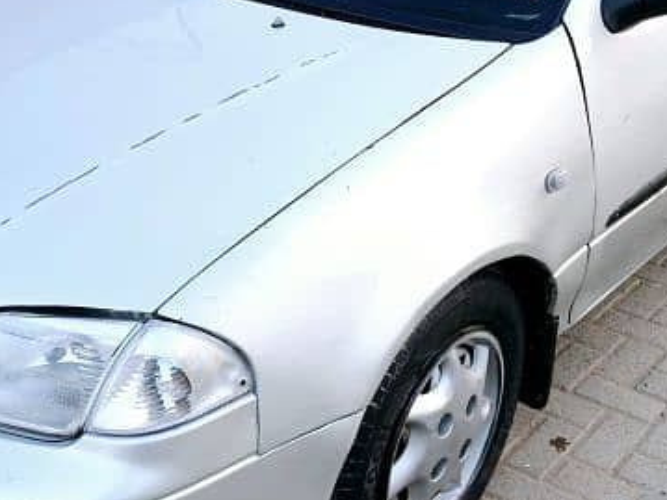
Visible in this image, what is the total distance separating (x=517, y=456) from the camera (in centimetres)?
298

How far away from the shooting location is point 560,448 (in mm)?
3014

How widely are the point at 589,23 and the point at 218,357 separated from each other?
4.01 feet

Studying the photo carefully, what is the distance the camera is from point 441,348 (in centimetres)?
228

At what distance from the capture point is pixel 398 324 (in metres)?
2.10

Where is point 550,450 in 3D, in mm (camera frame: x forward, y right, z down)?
(3007, 576, 530)

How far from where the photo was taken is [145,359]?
1.89 m

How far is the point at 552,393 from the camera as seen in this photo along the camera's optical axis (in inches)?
128

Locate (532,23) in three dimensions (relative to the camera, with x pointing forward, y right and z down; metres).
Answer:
(2.51, 0.45, -0.51)

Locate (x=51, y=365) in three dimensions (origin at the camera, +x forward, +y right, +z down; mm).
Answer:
(1924, -450, 183)

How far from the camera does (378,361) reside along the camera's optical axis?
2.08 metres

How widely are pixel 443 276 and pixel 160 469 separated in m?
0.63

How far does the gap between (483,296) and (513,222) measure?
0.55 feet

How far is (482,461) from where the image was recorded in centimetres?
266

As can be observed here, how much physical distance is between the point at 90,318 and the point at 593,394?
5.77 ft

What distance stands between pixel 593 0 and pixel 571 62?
0.58 ft

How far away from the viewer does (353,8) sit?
8.53ft
